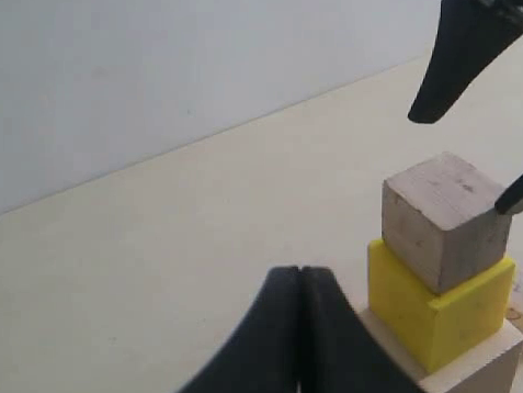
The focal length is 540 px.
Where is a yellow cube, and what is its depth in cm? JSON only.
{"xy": [436, 327], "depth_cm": 30.1}
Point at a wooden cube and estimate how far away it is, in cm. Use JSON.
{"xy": [444, 228], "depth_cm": 26.9}
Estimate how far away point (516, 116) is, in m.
0.675
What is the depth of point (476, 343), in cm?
33.7
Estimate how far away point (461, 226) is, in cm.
27.1
